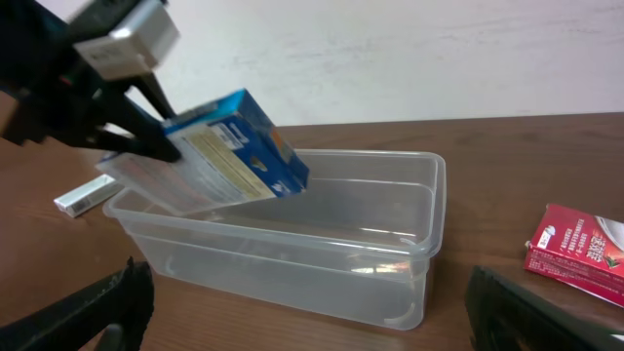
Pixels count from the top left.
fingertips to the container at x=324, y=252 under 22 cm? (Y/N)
Y
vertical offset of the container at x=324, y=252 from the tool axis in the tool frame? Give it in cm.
Down by 7.1 cm
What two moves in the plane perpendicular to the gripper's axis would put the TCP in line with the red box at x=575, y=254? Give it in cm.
Right by 20.8 cm, down by 8.9 cm
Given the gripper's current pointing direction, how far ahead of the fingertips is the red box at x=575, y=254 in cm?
Around 12.7 cm
